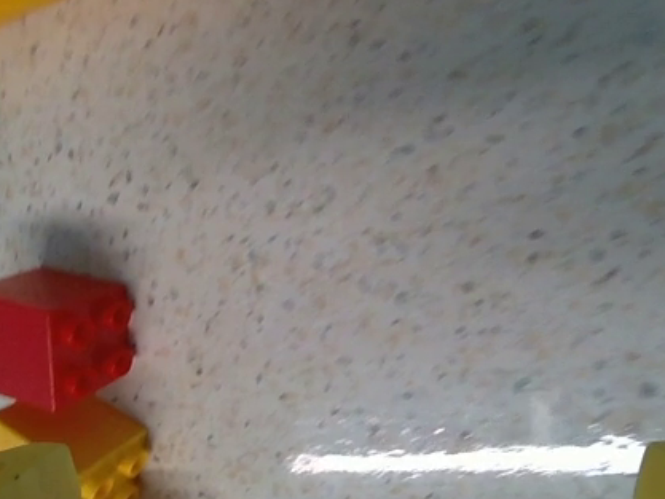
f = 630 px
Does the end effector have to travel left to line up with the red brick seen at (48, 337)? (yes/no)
yes
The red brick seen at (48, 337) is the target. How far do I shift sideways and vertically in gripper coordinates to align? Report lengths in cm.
8.6 to the left, then 3.0 down
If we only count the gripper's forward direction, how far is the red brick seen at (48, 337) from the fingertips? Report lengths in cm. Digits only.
7.8
